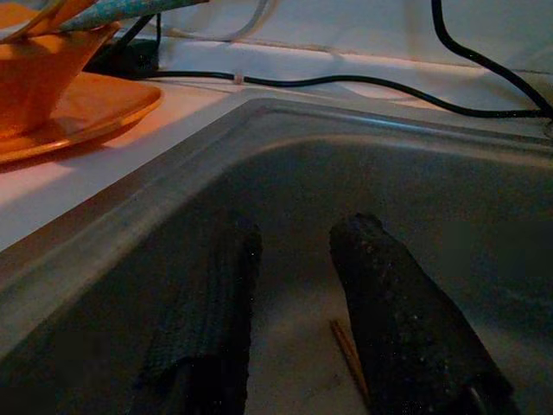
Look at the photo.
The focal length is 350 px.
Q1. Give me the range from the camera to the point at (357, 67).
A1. Around 12.7 in.

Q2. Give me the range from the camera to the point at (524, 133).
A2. Around 10.6 in.

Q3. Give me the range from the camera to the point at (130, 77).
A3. Around 14.4 in.

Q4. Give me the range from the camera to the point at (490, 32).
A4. Around 10.8 in.

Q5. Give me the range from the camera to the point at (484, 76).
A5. Around 11.3 in.

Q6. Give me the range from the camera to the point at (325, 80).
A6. Around 13.0 in.

